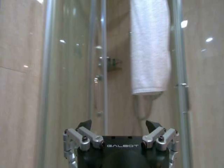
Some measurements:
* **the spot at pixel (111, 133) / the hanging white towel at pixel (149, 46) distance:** 105.2 cm
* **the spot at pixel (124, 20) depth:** 145.4 cm
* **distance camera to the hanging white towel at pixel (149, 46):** 45.0 cm
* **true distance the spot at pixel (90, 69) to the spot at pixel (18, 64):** 40.0 cm
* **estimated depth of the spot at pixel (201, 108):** 98.0 cm
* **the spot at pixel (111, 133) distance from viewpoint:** 134.0 cm
